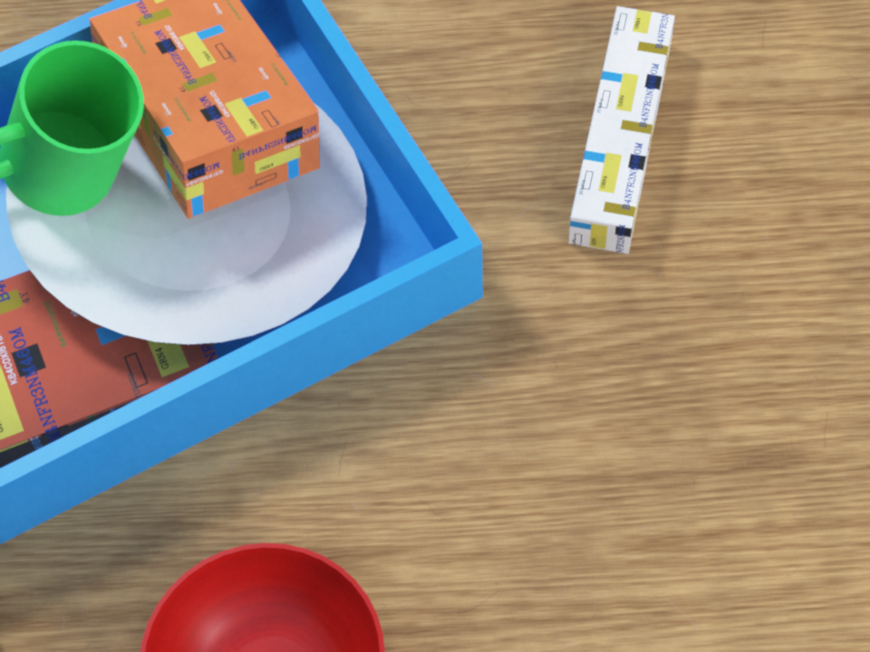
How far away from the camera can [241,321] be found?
1270 mm

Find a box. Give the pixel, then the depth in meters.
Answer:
(621, 130), 1.336 meters

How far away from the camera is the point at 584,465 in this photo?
1.262 metres

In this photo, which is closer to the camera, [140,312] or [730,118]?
[140,312]

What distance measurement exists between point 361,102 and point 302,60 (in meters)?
0.103

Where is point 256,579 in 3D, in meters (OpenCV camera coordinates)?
(-0.112, 0.159, 1.206)

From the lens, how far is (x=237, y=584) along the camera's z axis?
120.5 cm

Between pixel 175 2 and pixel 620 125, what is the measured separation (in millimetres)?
320

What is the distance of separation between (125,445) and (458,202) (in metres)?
0.298

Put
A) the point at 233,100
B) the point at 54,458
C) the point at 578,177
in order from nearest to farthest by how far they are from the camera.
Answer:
the point at 54,458 < the point at 233,100 < the point at 578,177

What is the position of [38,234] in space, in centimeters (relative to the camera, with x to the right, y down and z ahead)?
(-26.5, -6.1, 129.0)

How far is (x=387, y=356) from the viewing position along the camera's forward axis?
130.3 centimetres

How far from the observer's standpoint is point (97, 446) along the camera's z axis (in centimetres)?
120.9

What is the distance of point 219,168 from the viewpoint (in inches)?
49.83

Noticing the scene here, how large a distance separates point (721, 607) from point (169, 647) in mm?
347

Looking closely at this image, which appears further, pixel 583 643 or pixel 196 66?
pixel 196 66

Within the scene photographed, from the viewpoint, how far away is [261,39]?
131.4 centimetres

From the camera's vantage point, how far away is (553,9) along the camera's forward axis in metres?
1.430
